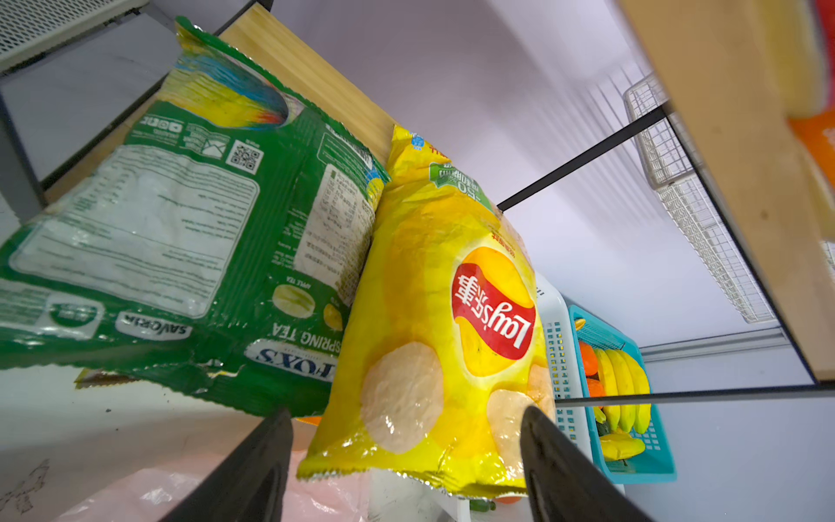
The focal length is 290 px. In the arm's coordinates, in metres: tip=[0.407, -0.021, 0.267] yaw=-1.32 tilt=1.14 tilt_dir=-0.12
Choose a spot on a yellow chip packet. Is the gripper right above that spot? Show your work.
Yellow chip packet: at (442, 374)
Spot straight below the gripper: (363, 430)
Offset right in the picture ≈ 0.039 m
Offset up in the picture ≈ 0.023 m
Picture right, in the arm's axes = (cos(yaw), sin(yaw)) = (cos(-1.32), sin(-1.32)) = (0.248, -0.969)
Picture up, in the arm's axes = (-sin(yaw), cos(yaw)) = (0.969, 0.248)
Move = offset right · picture right + offset up · picture up = 0.039 · (0.248, -0.969) + 0.023 · (0.969, 0.248) = (0.032, -0.032) m
Target = tip + move = (0.407, -0.021) + (0.032, -0.032) = (0.439, -0.053) m
Distance to move = √(0.032² + (-0.032)²) = 0.045 m
Lined up (within 0.02 m)? 0.045 ≥ 0.02, so no
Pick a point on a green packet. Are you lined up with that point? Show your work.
Green packet: at (184, 276)
Spot straight below the gripper: (363, 430)
Offset right in the picture ≈ -0.071 m
Offset up in the picture ≈ 0.046 m
Picture right, in the arm's axes = (cos(yaw), sin(yaw)) = (cos(-1.32), sin(-1.32)) = (0.248, -0.969)
Picture up, in the arm's axes = (-sin(yaw), cos(yaw)) = (0.969, 0.248)
Move = offset right · picture right + offset up · picture up = -0.071 · (0.248, -0.969) + 0.046 · (0.969, 0.248) = (0.027, 0.080) m
Target = tip + move = (0.407, -0.021) + (0.027, 0.080) = (0.434, 0.059) m
Distance to move = √(0.027² + 0.080²) = 0.084 m
Lined up (within 0.02 m)? 0.084 ≥ 0.02, so no
